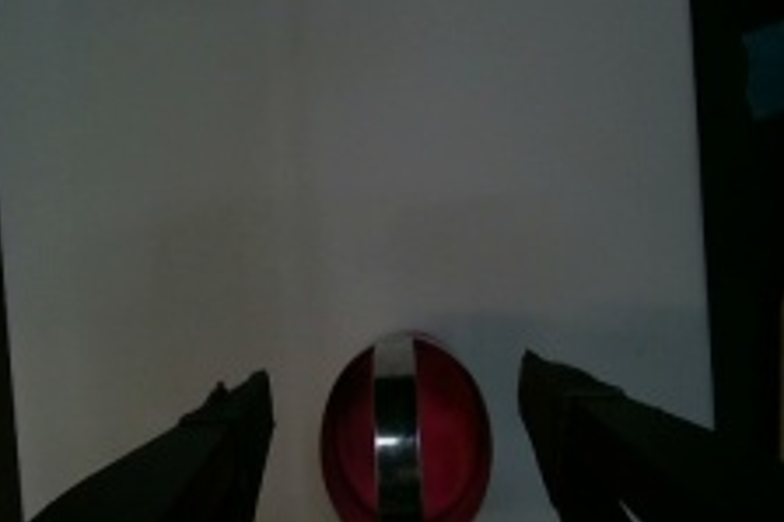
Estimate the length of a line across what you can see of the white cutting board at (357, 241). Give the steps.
True size ~ 24.7 cm
Opposite edges: (4, 263), (696, 221)
Apparent size = sqrt((696 - 4)**2 + (263 - 221)**2) = 693 px
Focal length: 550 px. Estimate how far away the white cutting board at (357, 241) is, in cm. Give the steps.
Depth = focal length * true size / apparent size = 550 * 24.7 / 693 = 19.6 cm
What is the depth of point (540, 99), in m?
0.185
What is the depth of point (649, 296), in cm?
18.4
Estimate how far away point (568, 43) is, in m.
0.183
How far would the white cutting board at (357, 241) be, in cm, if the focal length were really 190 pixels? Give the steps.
Depth = focal length * true size / apparent size = 190 * 24.7 / 693 = 6.8 cm
